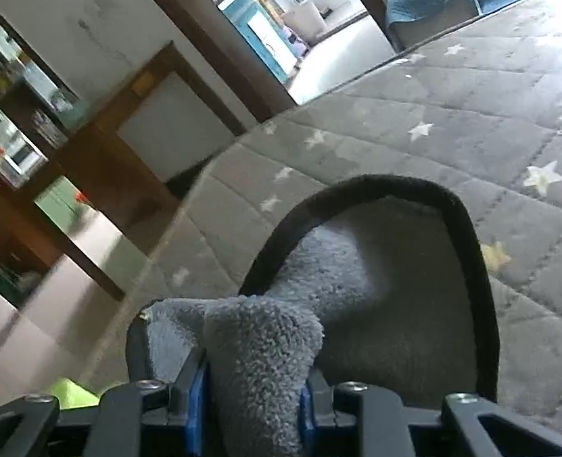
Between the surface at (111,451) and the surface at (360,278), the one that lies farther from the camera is the surface at (360,278).
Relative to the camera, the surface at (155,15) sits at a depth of 226 centimetres.
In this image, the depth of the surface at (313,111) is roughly 59 centimetres.
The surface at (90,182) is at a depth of 270 centimetres.
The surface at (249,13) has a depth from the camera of 323 centimetres.
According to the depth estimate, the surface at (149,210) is 295 centimetres from the camera.
